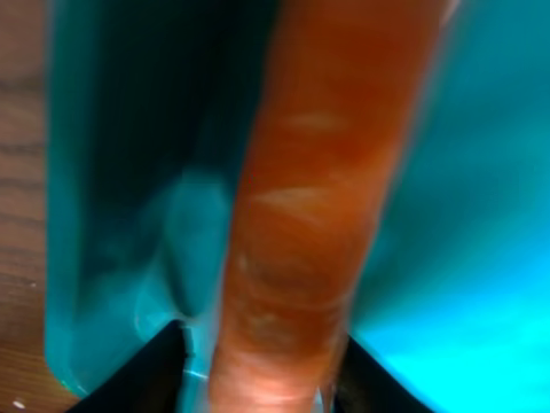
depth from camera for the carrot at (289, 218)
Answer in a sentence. The distance from the camera to the carrot at (289, 218) is 2.4 in.
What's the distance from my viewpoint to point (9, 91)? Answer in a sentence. From the lens, point (9, 91) is about 2.2 in away.
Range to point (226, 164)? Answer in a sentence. Point (226, 164) lies at roughly 2.5 in from the camera.
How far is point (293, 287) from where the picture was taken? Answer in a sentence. Point (293, 287) has a depth from the camera of 2.6 in.
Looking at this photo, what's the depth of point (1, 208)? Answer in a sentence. The distance between the camera and point (1, 208) comes out to 2.9 in.
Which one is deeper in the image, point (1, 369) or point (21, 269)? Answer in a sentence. Given point (21, 269) and point (1, 369), the farther one from the lens is point (1, 369).
